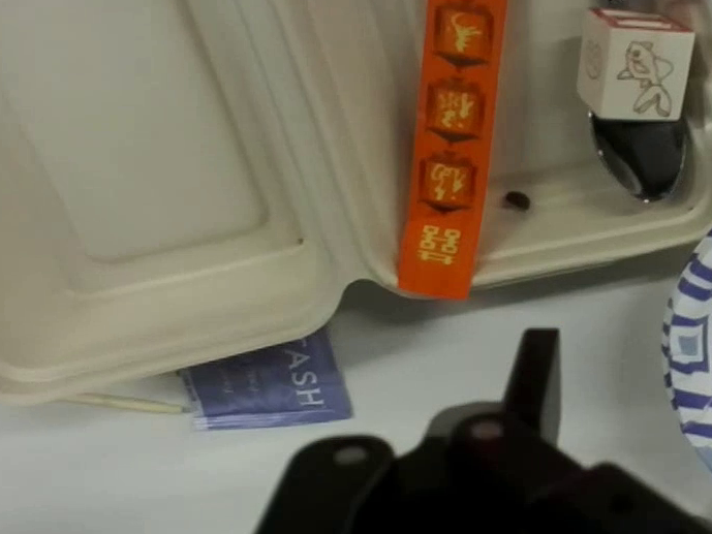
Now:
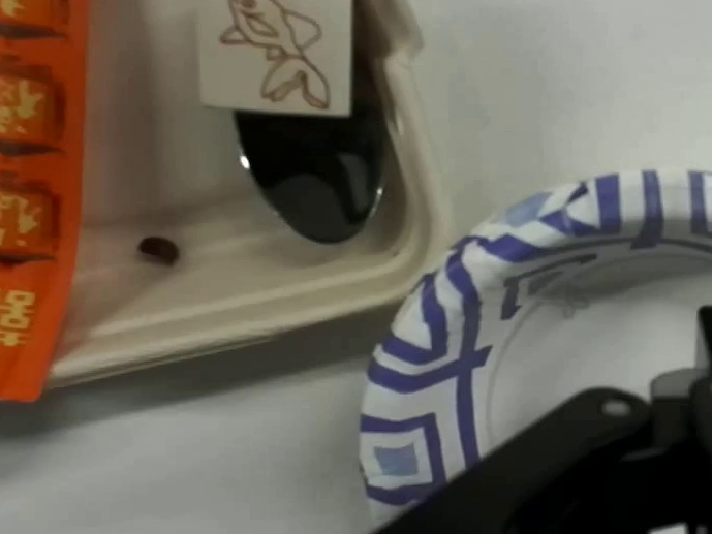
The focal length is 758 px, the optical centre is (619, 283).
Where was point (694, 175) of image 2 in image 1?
out of view
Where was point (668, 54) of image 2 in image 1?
out of view
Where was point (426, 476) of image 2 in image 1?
[700, 356]
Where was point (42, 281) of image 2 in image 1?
[465, 223]
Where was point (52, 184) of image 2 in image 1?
[472, 159]
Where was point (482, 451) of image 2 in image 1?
out of view
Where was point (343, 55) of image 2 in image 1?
[682, 82]
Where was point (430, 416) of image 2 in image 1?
[706, 317]
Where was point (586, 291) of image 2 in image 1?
out of view
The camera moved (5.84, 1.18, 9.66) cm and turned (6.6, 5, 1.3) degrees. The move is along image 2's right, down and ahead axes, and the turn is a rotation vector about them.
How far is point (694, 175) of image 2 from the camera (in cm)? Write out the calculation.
In image 1: out of view, so can't triangulate
Depth by eye ≈ 16.9 cm
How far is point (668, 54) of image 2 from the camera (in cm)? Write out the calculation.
In image 1: out of view, so can't triangulate
Depth by eye ≈ 20.0 cm
